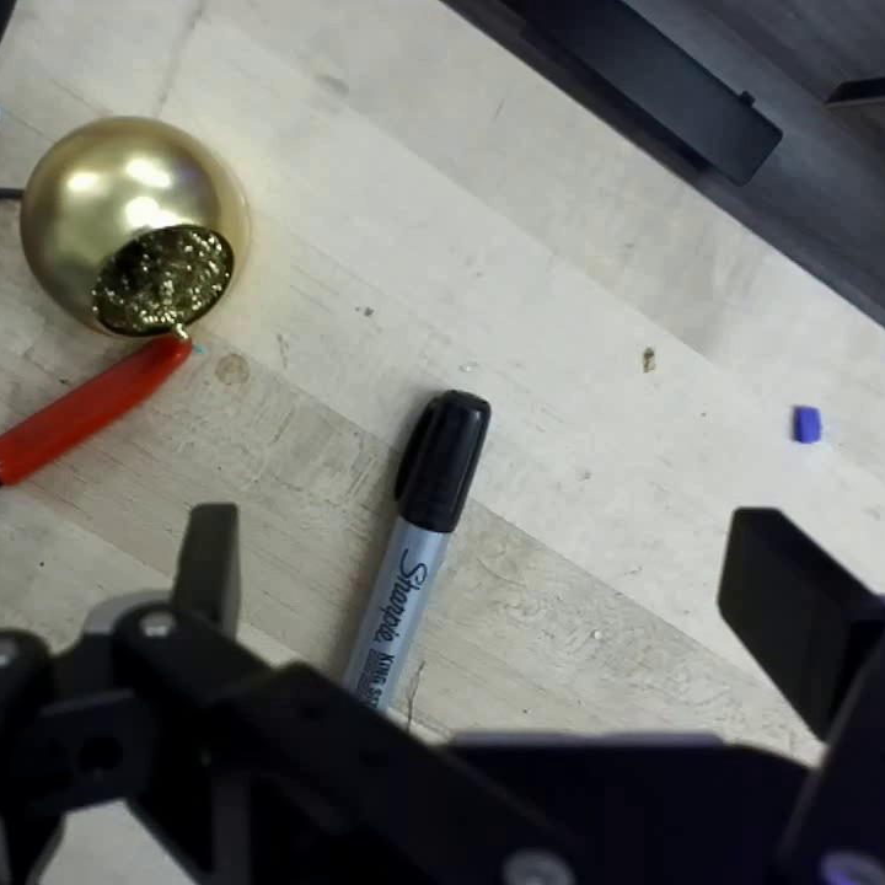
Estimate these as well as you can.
the glossy gold domed tip cleaner physical width:
7 centimetres
closest between the glossy gold domed tip cleaner and the marker:
the glossy gold domed tip cleaner
direct distance the glossy gold domed tip cleaner located at column 132, row 207–the marker located at column 443, row 450:
14 centimetres
